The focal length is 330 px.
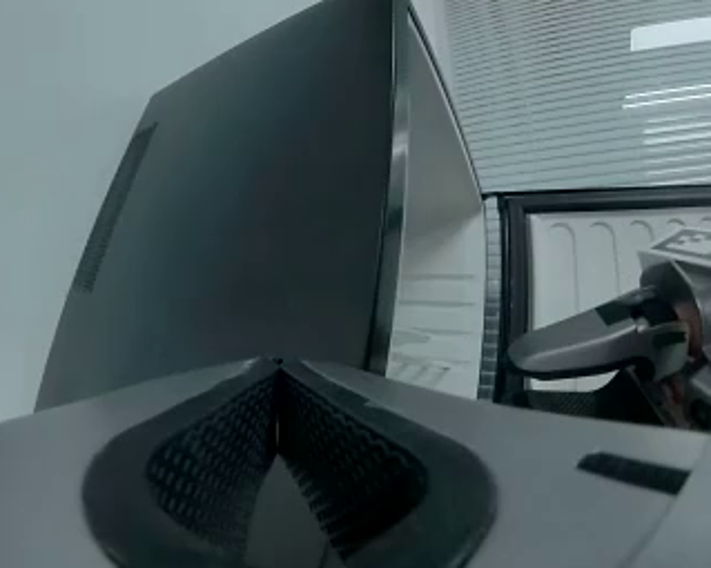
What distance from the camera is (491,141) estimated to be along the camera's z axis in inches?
26.22

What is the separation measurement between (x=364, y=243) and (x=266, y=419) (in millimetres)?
82

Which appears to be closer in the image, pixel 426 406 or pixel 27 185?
pixel 426 406

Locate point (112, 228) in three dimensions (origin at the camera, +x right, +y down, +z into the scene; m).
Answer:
(-0.237, -0.045, 0.273)

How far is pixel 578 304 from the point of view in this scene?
0.460m

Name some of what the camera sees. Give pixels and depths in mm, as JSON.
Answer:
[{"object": "fridge", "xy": [266, 212], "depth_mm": 182}]

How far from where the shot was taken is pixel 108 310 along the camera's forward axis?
23.5 centimetres

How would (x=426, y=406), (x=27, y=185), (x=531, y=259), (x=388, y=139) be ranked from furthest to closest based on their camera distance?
(x=531, y=259) > (x=27, y=185) > (x=388, y=139) > (x=426, y=406)

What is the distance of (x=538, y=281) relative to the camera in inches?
18.72

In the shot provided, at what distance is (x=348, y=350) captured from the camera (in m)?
0.141

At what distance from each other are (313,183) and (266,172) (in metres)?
0.040

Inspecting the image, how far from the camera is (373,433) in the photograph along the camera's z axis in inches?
3.09

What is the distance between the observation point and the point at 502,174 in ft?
2.117

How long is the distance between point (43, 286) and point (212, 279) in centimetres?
25.0

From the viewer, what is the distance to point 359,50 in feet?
0.597

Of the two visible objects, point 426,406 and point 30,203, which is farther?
point 30,203

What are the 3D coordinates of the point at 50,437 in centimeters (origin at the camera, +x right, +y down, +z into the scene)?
(-5.9, 3.7, 5.2)

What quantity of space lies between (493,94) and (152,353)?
81.3 centimetres
